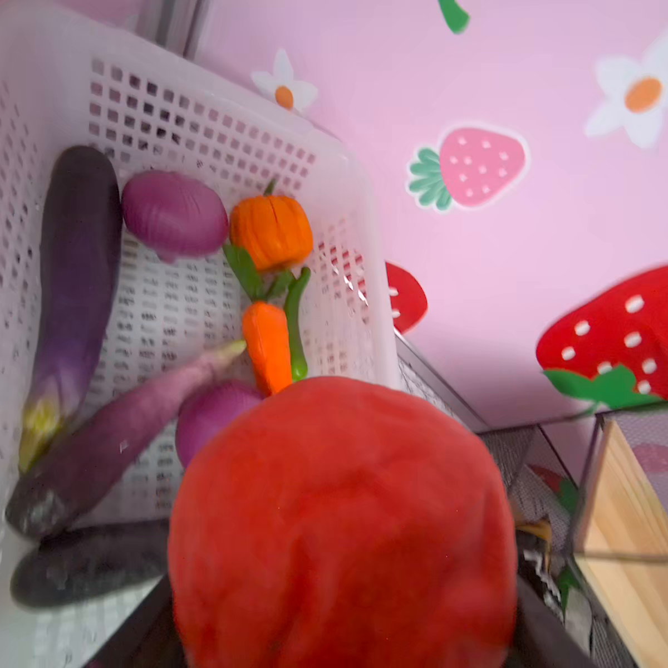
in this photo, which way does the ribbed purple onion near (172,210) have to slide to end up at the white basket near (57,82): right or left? left
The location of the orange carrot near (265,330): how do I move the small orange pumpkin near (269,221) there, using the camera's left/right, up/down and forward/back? 0.3 cm left / 8.3 cm down / 0.2 cm forward
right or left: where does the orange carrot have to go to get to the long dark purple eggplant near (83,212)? left
